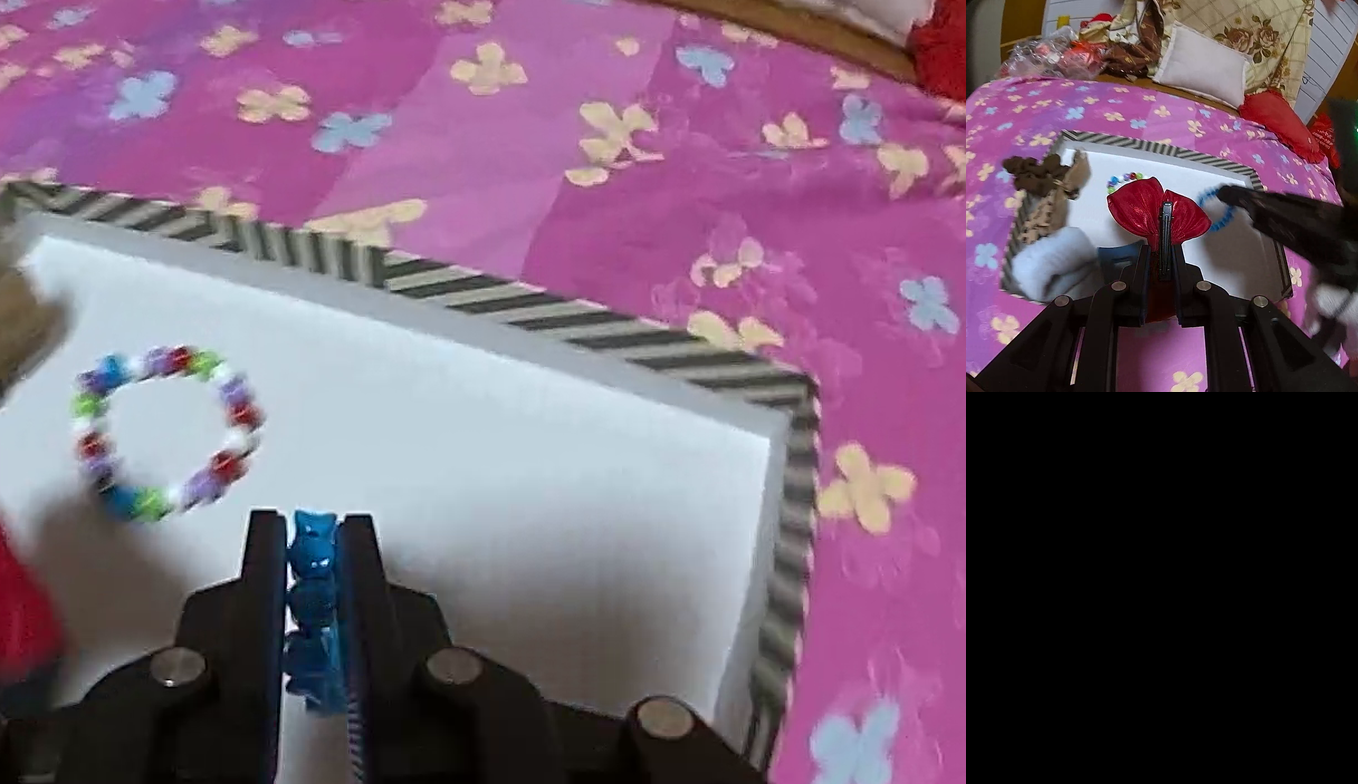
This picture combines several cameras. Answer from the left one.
distance from camera to the pink flowered bedspread at pixel (554, 119) (cm): 31.8
the point at (639, 534) camera range (cm): 20.4
range to the point at (754, 89) (cm): 34.8
the point at (754, 89) to the pink flowered bedspread at pixel (554, 119) dist (cm): 13.6
depth of the point at (59, 234) (cm): 25.7
distance camera to the point at (609, 221) (cm): 26.3
the point at (714, 489) camera range (cm): 21.3
Euclidean distance the point at (59, 234) to the point at (711, 55) (cm): 37.8
